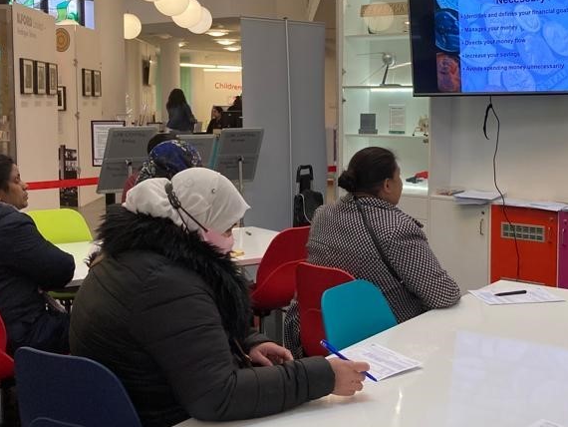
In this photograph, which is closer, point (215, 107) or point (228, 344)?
point (228, 344)

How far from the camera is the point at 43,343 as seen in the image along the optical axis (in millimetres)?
3246

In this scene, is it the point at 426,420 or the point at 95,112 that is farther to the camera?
the point at 95,112

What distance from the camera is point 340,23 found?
6044 millimetres

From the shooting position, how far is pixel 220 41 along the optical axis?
56.5ft

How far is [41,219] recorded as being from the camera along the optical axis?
476 centimetres

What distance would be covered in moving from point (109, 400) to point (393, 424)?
0.69 m

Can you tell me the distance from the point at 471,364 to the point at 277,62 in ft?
16.5

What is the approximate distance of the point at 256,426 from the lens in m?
1.90

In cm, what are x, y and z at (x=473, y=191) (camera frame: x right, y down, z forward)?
(142, -17, 576)

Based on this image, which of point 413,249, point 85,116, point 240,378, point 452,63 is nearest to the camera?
point 240,378

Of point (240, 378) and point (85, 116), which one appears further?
point (85, 116)

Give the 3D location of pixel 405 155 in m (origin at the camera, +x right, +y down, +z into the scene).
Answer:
(0.97, -0.47, 6.23)

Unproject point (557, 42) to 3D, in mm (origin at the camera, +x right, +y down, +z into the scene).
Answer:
(1791, -1121, 4945)

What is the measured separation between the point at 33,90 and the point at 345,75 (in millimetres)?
4217

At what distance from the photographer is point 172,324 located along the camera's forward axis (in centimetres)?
191

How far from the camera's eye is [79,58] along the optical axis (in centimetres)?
1057

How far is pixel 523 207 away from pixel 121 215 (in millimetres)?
3752

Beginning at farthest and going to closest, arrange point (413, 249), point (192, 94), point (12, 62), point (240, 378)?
point (192, 94) > point (12, 62) > point (413, 249) > point (240, 378)

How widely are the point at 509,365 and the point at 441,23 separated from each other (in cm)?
366

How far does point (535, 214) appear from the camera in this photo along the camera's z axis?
5.18 metres

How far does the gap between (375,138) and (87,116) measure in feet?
18.7

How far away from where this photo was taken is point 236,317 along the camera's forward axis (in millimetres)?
2107
